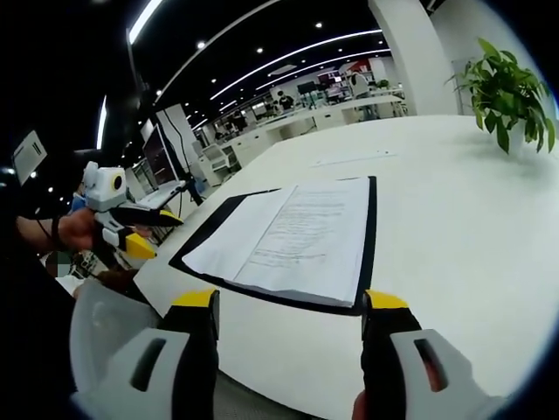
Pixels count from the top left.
**How far is it from the spot at pixel (263, 179) over to the folder at (205, 231) in millimetres? A rough figure will do. Leave out the unit.**
282

**How far is it from the spot at pixel (313, 284) over to the spot at pixel (148, 124) in millimetres? A rough figure will do. Leave out the unit.**
5379

**How far is it from the spot at pixel (173, 77) over to the spot at pixel (363, 260) in millimetres? A rough figure will do. Leave out the unit.**
4248

**How far is it from the spot at pixel (347, 98) over to the spot at pixel (200, 212) in millimetres? A rough figure will do. Leave out the unit.**
4967

**How far is the folder at (205, 231) from me, looking through this camera in millimetres? A rough figure will do. Leave out the unit.**
494

**Could you estimate how far the spot at pixel (148, 124) is from the camera in millimetres? A rough figure will do. Leave out the unit.**
3374

**What's the depth to the spot at pixel (173, 77) in millimetres? A rough figure will do. Leave out the unit.**
2398

**Report the depth value at the spot at pixel (313, 284). [millimetres] A rough figure will do. Leave out the unit.**
215

